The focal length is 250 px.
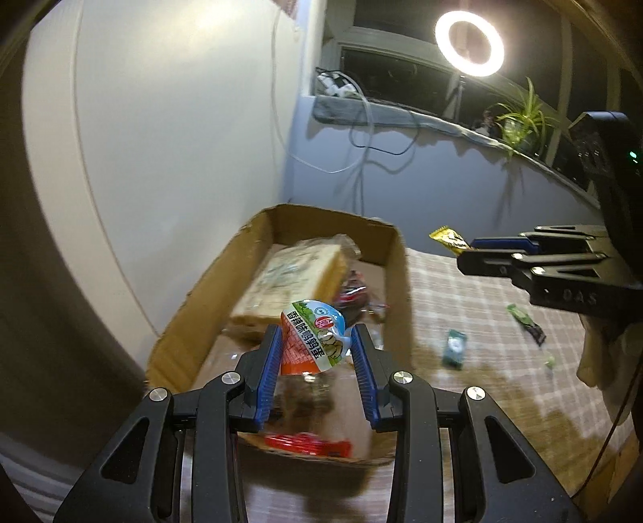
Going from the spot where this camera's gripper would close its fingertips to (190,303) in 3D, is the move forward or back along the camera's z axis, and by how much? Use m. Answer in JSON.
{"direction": "forward", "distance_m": 0.046}

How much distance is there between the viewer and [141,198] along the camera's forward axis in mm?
153

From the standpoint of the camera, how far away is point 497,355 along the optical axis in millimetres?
221

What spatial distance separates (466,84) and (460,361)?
2.923 ft

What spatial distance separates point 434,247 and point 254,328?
75.9 centimetres

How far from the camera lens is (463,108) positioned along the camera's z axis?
628mm

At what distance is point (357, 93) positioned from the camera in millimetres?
567

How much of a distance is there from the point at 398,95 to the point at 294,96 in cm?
92.9

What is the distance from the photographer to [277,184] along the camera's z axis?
56.6 cm

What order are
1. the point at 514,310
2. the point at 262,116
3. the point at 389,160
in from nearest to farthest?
the point at 514,310, the point at 262,116, the point at 389,160

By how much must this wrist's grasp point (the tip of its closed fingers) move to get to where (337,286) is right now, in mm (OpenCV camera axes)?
(20, -17, 95)

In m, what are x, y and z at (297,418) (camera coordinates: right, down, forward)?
(-0.013, 0.107, 0.152)

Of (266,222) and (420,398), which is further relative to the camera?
(266,222)

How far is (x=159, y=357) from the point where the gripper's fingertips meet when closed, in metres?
0.11

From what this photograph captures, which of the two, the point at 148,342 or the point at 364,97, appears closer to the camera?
the point at 148,342

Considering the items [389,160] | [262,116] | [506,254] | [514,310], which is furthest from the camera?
[389,160]

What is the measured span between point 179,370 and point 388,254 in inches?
10.48

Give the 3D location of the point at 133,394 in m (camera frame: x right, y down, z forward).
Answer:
(-0.167, 0.117, 0.158)

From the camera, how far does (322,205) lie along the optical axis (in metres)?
0.76

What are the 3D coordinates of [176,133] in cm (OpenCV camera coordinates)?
(-12.6, -12.0, 17.3)

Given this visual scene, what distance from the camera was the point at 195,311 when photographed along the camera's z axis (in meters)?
0.18

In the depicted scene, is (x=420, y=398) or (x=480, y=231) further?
(x=480, y=231)

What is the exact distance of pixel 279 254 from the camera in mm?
259

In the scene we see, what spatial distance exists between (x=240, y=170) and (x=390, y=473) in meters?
0.41

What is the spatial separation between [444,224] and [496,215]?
0.679 feet

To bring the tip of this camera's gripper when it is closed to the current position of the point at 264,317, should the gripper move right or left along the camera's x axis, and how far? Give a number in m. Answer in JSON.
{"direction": "left", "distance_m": 0.040}

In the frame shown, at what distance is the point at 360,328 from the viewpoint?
11.4 cm
